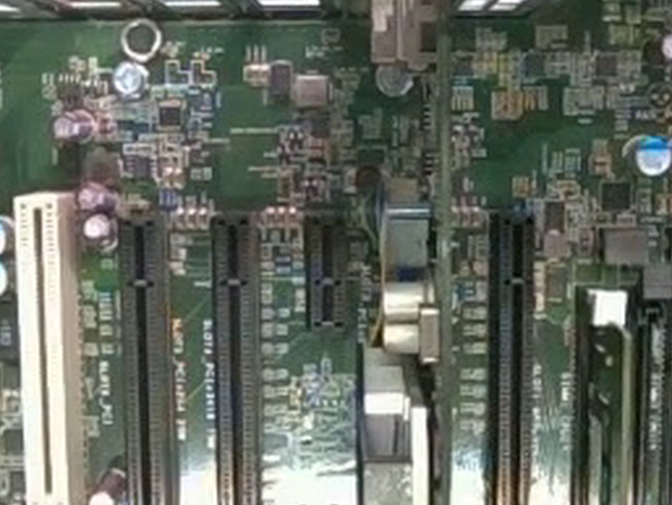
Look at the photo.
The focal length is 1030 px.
Prompt: The spot at (87, 383) — depth? Answer in a sentence.
Response: That's 9.3 inches.

Prompt: depth of the spot at (660, 239)
Tell me briefly.
Response: Maybe 9.0 inches.

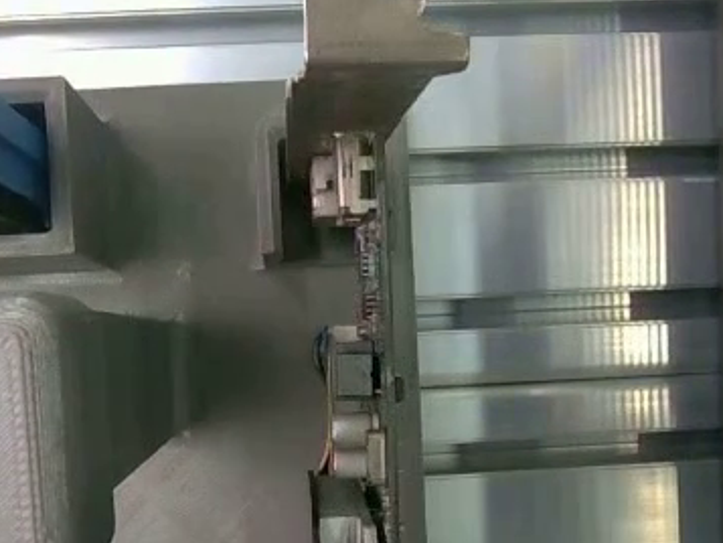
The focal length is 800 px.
Prompt: The spot at (624, 122) — depth? Answer in a sentence.
Response: That's 9.0 inches.

Prompt: depth of the spot at (416, 440)
Tell me briefly.
Response: Maybe 8.4 inches.

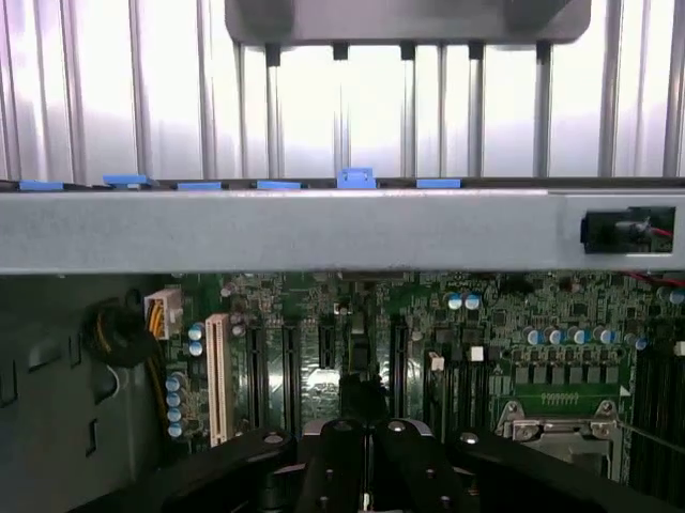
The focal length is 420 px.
Prompt: The spot at (221, 68) — depth? Answer in a sentence.
Response: That's 9.7 inches.

Prompt: depth of the spot at (56, 302)
Tell me briefly.
Response: Maybe 6.5 inches.

